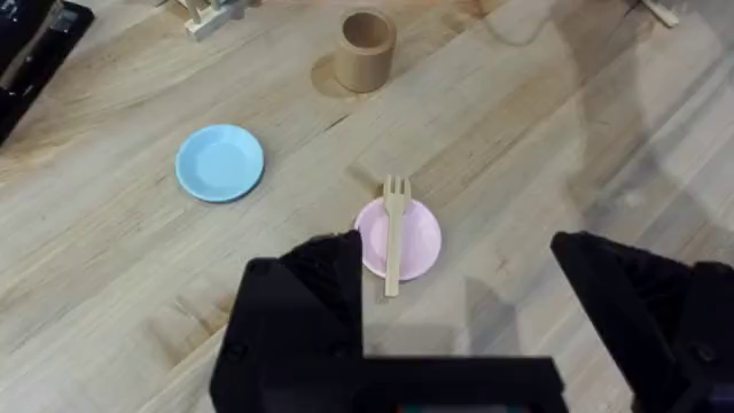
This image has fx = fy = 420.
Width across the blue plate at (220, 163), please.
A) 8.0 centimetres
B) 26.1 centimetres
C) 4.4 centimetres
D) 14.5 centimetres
A
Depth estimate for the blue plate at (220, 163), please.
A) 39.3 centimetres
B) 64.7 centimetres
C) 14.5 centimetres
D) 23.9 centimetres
A
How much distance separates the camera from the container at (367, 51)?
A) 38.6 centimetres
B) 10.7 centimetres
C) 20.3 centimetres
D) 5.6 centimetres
A
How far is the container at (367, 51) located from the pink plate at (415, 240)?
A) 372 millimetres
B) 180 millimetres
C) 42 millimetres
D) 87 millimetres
B
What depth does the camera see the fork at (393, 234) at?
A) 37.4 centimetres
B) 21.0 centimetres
A
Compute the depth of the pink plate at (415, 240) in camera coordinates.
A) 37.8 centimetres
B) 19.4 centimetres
A
